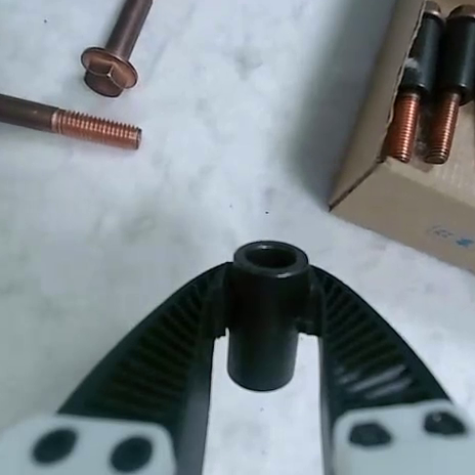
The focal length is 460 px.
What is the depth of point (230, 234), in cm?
17.7
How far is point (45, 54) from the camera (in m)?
0.19
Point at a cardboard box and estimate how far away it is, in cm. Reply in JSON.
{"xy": [449, 223], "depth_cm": 15.4}
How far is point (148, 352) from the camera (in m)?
0.10
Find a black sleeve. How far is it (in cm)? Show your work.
Pixel: (265, 327)
Edge pixels: (272, 241), (272, 390)
Size in the image = 390 - 241 = 149 px
True size: about 4.2 cm
Depth = focal length * true size / size in the image = 460 * 4.2 / 149 = 13.0 cm
